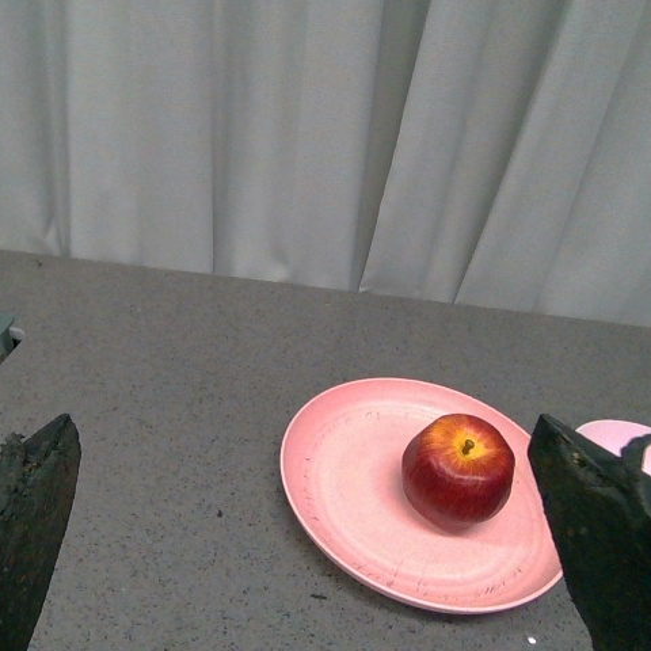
<question>If the end effector wanted to touch the apple, how should it shift along each of its own axes?</question>
<answer>right 0.138 metres, then down 0.201 metres, then forward 0.204 metres</answer>
<question>If I want the fingers aimed exactly at the plate at pixel 347,437, how do I shift them without going forward?</question>
<answer>right 0.080 metres, then down 0.259 metres</answer>
<question>If the end effector travels 0.37 metres straight along where it's pointed, does it stop short of the plate at pixel 347,437?</question>
<answer>no</answer>
